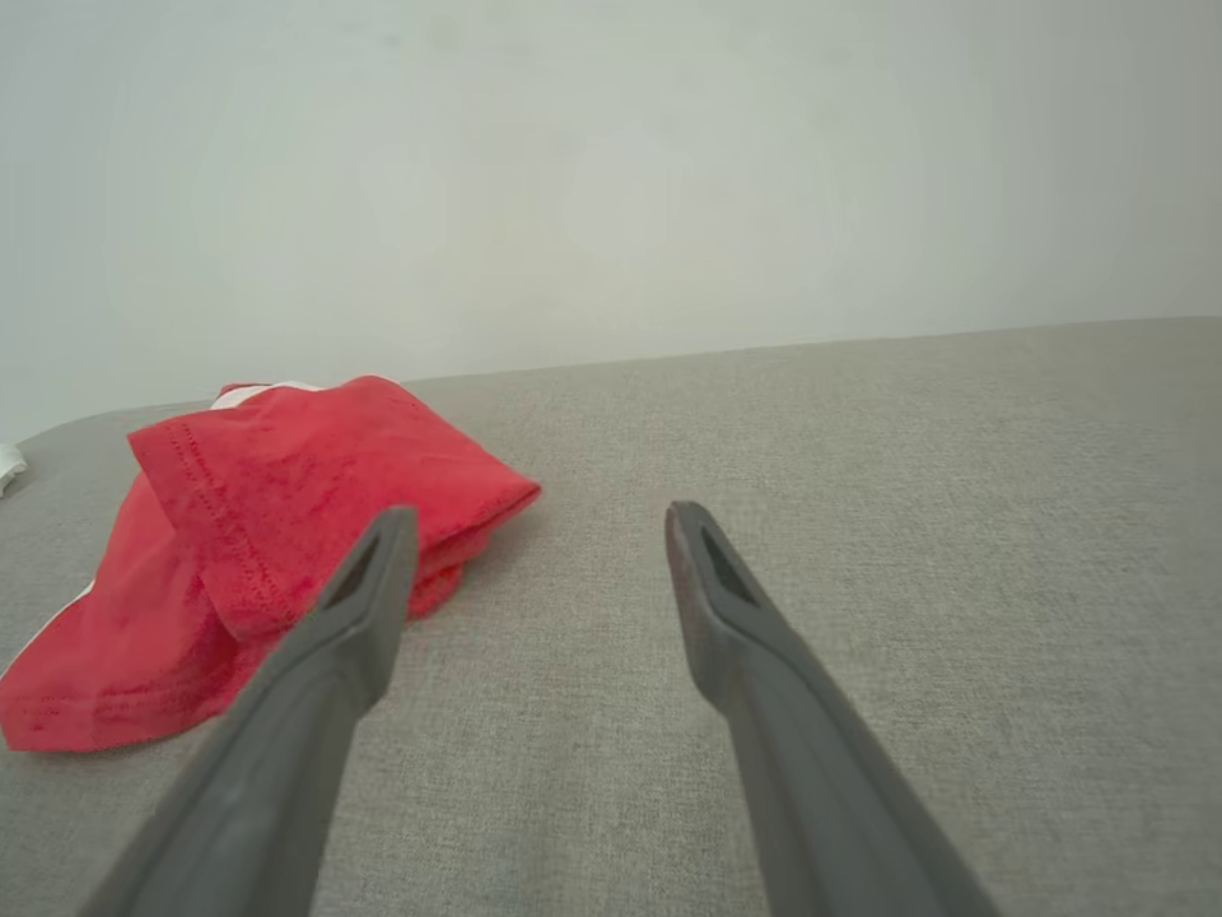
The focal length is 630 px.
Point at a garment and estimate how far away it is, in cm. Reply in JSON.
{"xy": [257, 536], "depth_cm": 21.2}
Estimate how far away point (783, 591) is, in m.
0.227
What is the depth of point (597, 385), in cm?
40.9
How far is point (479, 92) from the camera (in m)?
0.529
